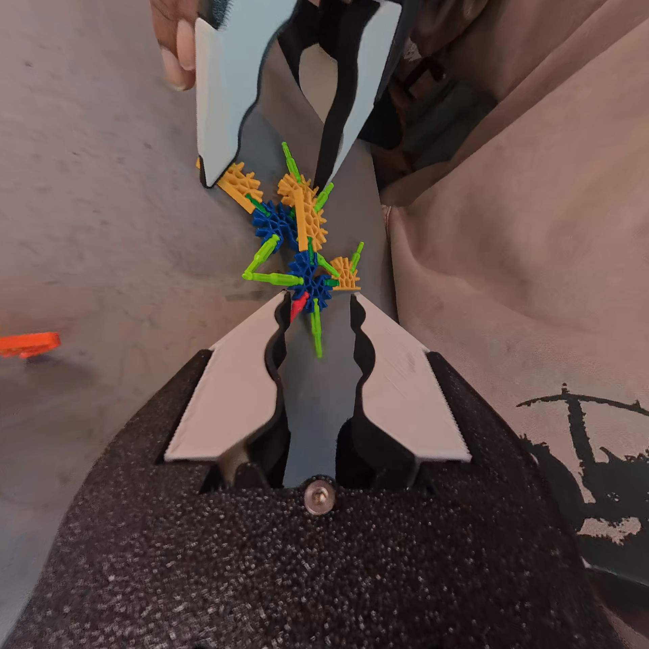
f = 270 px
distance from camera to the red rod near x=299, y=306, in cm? 15.9 centimetres
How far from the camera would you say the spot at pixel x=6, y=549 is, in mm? 77 millimetres
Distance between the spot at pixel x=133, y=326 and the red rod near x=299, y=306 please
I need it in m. 0.080 metres
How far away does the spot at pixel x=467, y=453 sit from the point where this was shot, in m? 0.064 metres
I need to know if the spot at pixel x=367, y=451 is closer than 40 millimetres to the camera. No
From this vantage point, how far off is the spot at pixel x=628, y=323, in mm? 154 millimetres
